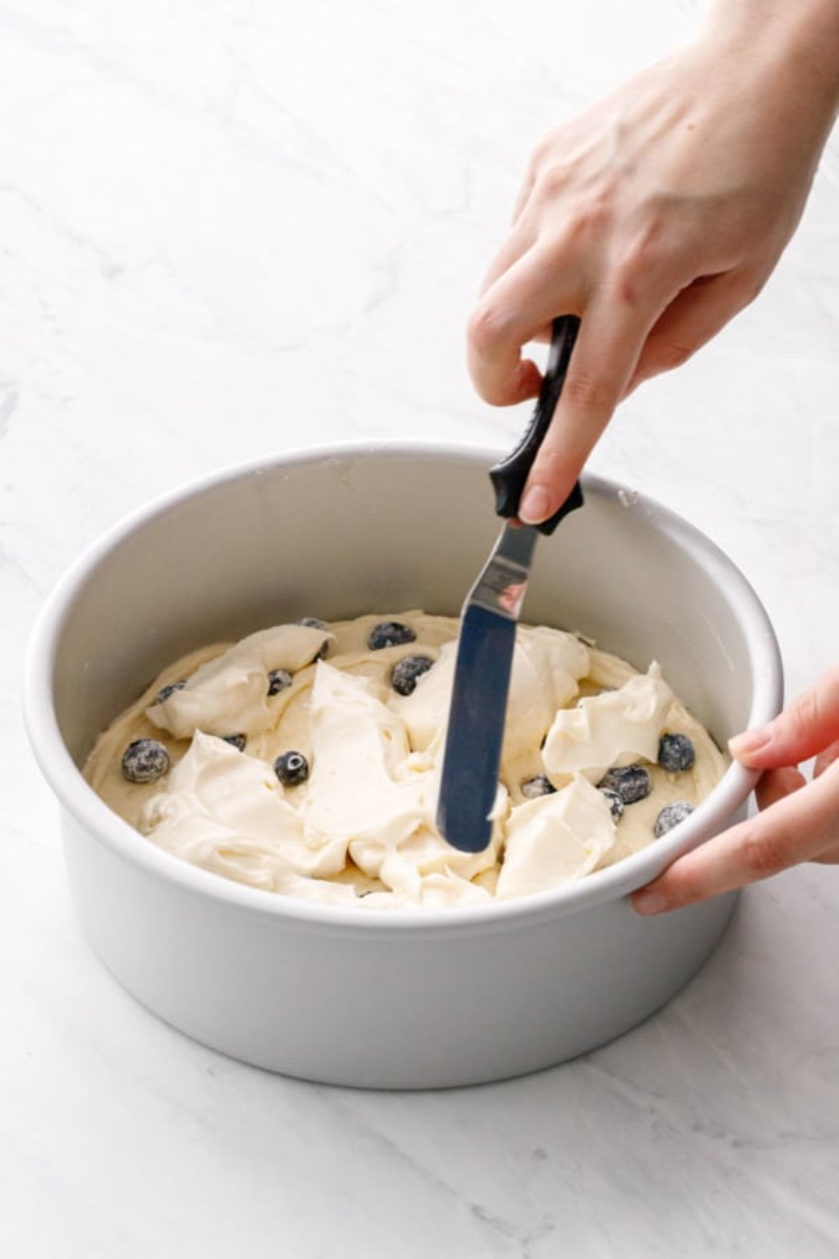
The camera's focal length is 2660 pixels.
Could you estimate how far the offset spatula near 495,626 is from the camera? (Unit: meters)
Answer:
roughly 0.83m
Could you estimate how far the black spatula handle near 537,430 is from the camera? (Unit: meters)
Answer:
roughly 0.82m
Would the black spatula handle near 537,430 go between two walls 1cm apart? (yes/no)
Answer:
no
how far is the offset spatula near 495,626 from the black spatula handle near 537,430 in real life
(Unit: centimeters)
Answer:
roughly 6cm
